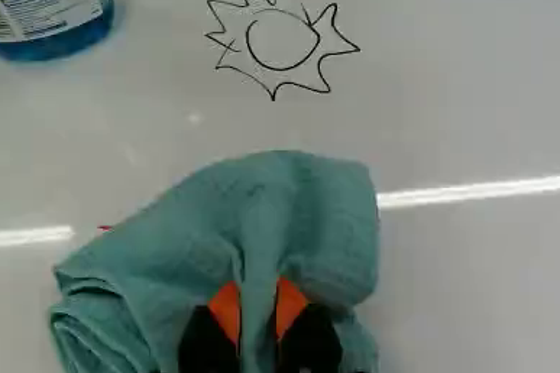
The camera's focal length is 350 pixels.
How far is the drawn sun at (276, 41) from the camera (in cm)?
29.6
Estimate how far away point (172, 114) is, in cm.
26.7
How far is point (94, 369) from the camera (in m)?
0.172
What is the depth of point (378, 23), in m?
0.298
